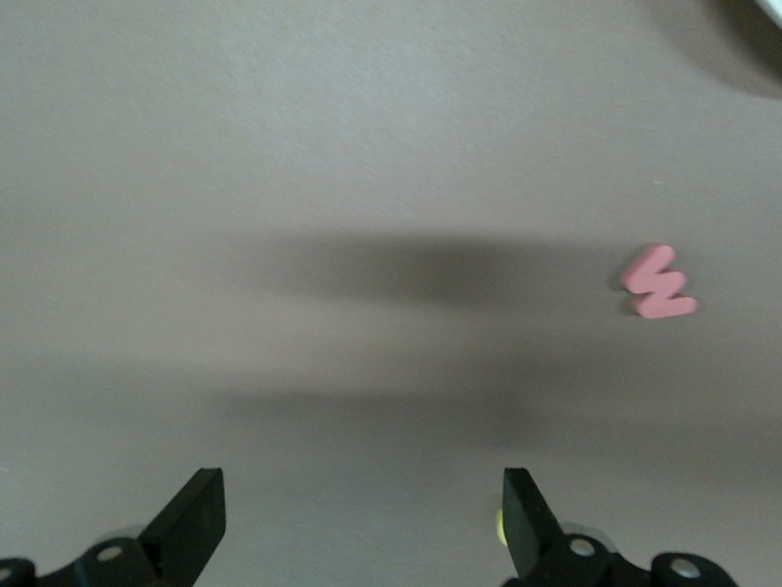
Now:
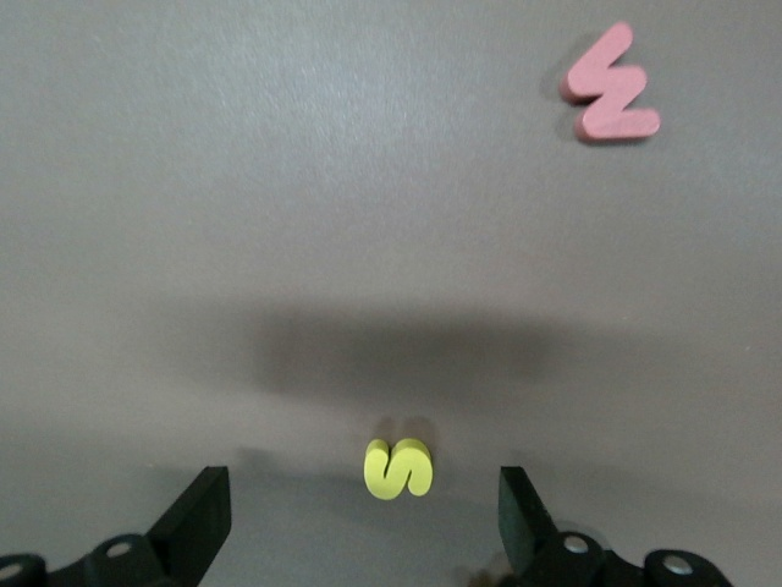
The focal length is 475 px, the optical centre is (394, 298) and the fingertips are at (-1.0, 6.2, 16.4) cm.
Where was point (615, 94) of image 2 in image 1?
[662, 290]
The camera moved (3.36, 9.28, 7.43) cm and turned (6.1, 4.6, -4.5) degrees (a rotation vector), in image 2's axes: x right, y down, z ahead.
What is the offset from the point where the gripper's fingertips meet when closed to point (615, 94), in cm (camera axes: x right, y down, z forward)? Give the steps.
In image 1: (662, 290)
Lens distortion: small
With the camera's turn undone = (662, 290) rotated by (-6.1, -4.6, 4.5) degrees = (613, 359)
Disparity in y = 359 − 94 = 265 px
Pixels from centre = 359 − 298 = 61 px
Depth = (focal length × move down − pixels from centre × move ahead) ÷ disparity = (475 × 9.28 − 61 × 7.43) ÷ 265 = (4408 − 453.23) ÷ 265 = 3954.77 ÷ 265 = 14.9 cm
Right of the camera = (x − centre x) × depth ÷ focal length = (615 − 394) × 14.9 ÷ 475 = 6.9 cm
Down from the camera = (y − centre y) × depth ÷ focal length = (94 − 298) × 14.9 ÷ 475 = -6.4 cm
From the fingertips = (right, down, depth) − fingertips = (6.9, -6.4, 14.9) − (-1.0, 6.2, 16.4) = (7.9, -12.6, -1.5) cm
Between the fingers? no
